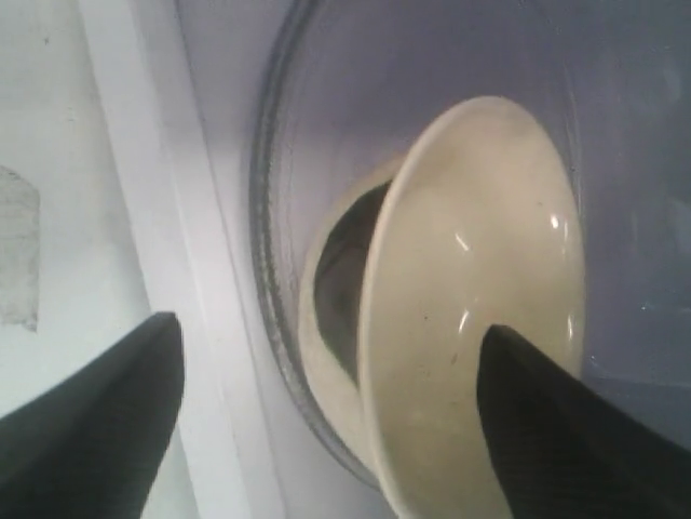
how far away is the surface at (50, 75) from the camera in this shot
17.7 cm
What depth would a depth sensor at the camera report for the surface at (633, 148)?
33.7 cm
If I'm looking through this camera, how far away is the surface at (270, 368)?
19.2 cm
Estimate the real-world distance between the surface at (50, 75) and the surface at (270, 368).
12.4 cm
What's the z-distance of the surface at (578, 423) from the camera?
7.5 cm
From the camera's point of view, is the surface at (628, 261) more than 20 cm away? True or false?
True
is the camera less than 10 cm away from the surface at (91, 329)
True or false?
False
